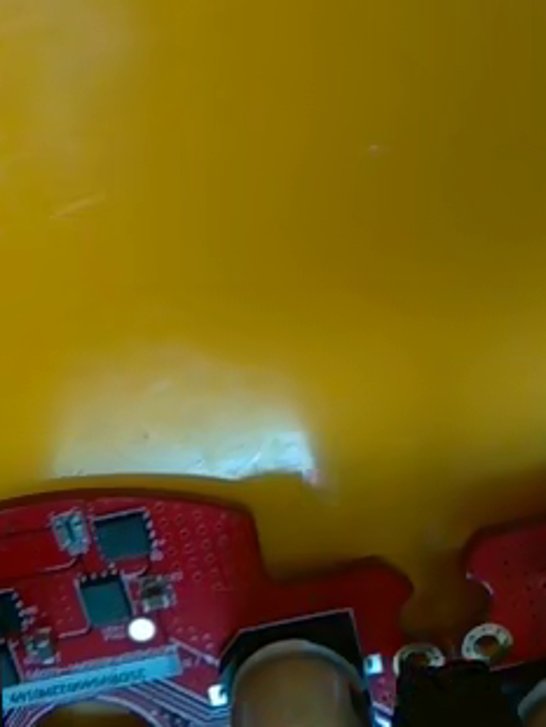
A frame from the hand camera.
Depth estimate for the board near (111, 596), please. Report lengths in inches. 4.4 inches or so.
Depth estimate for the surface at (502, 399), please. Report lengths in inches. 4.2 inches or so.
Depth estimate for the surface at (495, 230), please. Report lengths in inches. 3.7 inches or so.
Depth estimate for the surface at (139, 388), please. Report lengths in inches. 4.0 inches or so.
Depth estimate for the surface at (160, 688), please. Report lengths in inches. 4.7 inches or so.
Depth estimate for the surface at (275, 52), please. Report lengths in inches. 3.3 inches or so.
